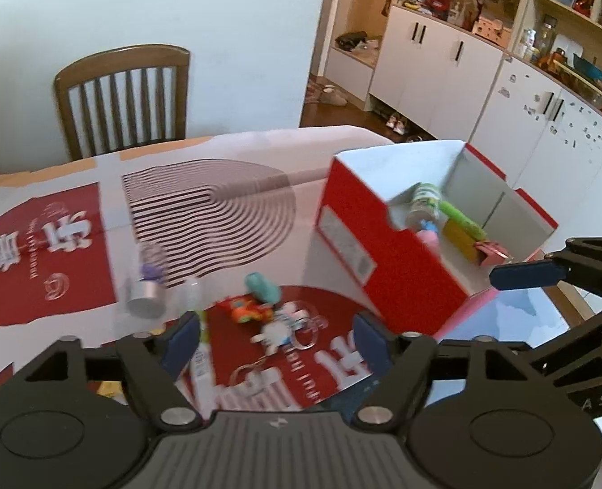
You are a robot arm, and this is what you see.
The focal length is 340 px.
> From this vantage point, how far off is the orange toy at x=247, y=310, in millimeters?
307 mm.
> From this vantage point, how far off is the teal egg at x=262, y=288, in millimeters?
320 mm.
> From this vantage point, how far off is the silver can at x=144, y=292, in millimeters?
279 mm.
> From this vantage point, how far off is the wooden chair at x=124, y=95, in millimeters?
942 mm.
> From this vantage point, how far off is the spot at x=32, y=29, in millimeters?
593 mm.
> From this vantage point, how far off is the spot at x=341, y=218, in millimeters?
380 mm.
